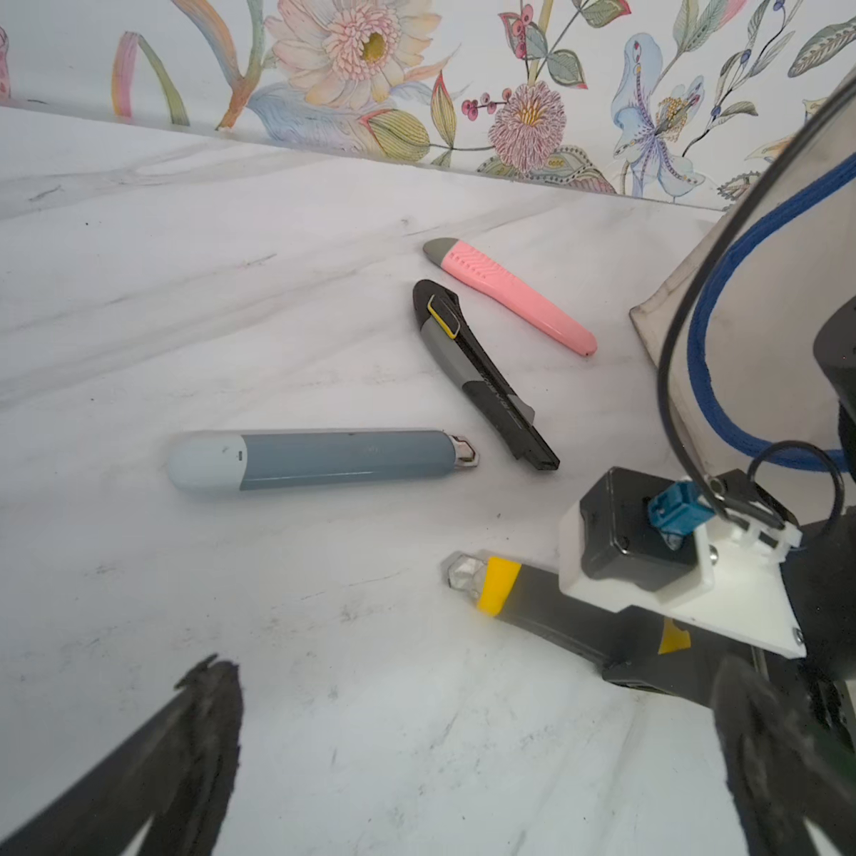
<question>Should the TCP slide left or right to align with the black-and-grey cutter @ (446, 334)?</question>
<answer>left</answer>
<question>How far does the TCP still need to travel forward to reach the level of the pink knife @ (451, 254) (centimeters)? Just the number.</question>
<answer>33.2</answer>
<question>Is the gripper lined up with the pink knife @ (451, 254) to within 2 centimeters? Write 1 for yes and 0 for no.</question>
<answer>0</answer>
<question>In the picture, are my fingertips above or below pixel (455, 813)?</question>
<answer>above</answer>
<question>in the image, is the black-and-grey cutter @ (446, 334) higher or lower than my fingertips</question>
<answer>higher</answer>
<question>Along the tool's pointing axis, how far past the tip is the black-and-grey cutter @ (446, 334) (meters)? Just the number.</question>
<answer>0.252</answer>
